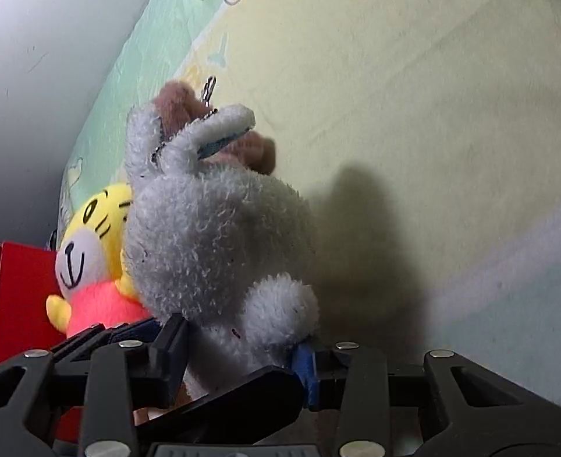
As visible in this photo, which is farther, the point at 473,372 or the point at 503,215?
the point at 503,215

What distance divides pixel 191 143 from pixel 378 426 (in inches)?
4.19

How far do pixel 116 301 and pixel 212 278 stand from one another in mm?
188

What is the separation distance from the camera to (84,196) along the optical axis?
611mm

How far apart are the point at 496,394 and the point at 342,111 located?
0.555 feet

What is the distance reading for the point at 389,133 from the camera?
189mm

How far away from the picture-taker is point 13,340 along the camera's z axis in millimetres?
316

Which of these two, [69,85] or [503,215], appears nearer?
[503,215]

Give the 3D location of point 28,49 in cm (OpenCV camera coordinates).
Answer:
(-40.1, -29.1, 57.4)

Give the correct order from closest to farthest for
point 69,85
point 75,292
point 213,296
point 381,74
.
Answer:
point 213,296
point 381,74
point 75,292
point 69,85

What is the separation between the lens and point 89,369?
0.08 m

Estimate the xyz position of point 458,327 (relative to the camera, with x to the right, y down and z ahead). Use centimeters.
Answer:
(6.6, 3.6, 14.7)

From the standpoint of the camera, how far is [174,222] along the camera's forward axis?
0.418 ft

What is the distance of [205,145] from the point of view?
141 mm

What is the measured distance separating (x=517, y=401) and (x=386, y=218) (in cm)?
12.0

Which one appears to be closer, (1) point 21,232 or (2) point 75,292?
(2) point 75,292

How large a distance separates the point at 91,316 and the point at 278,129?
18.3 centimetres

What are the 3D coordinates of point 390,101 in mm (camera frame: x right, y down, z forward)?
(52, -58, 191)

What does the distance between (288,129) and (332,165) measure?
47 millimetres

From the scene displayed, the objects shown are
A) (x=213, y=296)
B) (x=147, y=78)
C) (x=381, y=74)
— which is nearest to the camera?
(x=213, y=296)

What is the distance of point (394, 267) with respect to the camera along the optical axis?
0.573ft

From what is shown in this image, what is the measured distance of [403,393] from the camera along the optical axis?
9.1 cm

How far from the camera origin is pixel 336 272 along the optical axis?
0.20 m
